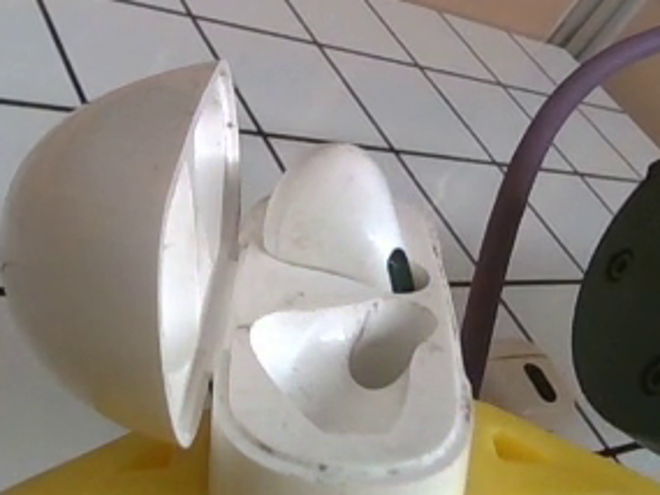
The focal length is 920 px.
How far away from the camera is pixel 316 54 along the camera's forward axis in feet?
1.882

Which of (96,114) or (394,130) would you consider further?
(394,130)

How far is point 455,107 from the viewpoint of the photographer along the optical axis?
25.11 inches

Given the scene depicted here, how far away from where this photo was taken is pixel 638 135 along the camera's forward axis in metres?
0.831

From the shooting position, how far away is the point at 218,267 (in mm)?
80

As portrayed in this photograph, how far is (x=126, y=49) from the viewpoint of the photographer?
0.450 meters

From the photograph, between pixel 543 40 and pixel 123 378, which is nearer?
pixel 123 378

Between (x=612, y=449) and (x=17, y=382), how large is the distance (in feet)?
0.924

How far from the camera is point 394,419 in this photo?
0.071 metres

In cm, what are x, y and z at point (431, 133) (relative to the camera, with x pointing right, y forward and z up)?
(6.5, 58.3, 7.4)

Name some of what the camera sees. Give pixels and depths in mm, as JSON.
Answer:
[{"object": "charging case", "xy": [330, 426], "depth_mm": 71}, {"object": "seated earbud", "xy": [339, 232], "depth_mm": 86}]

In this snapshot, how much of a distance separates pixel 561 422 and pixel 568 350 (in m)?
0.063

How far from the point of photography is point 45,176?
2.78 inches

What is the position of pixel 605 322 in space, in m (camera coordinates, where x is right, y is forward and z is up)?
(0.047, 0.159, -0.012)

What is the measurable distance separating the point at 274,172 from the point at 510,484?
0.379 m

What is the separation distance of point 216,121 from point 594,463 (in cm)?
4.4

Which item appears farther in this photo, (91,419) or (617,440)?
(617,440)

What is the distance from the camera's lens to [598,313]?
0.163 meters
